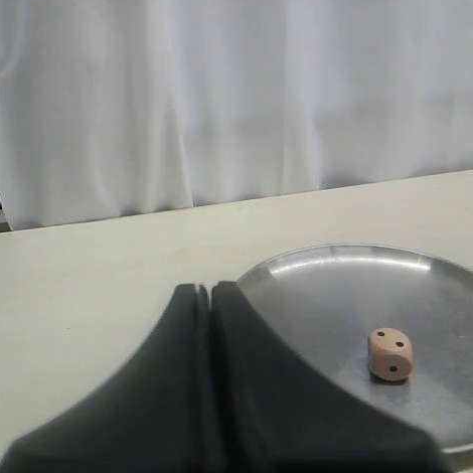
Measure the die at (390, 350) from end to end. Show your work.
Real size ~ 3.9 cm
Opposite edges: (390, 328), (390, 381)
Apparent size = 381 - 328 = 53 px
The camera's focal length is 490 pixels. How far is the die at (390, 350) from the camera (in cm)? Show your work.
Distance = focal length * real size / apparent size = 490 * 3.9 / 53 = 36.1 cm
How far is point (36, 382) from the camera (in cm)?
41.3
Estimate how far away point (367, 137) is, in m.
0.701
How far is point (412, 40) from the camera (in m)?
0.641
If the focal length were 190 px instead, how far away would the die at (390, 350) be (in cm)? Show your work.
Distance = focal length * real size / apparent size = 190 * 3.9 / 53 = 14.0 cm
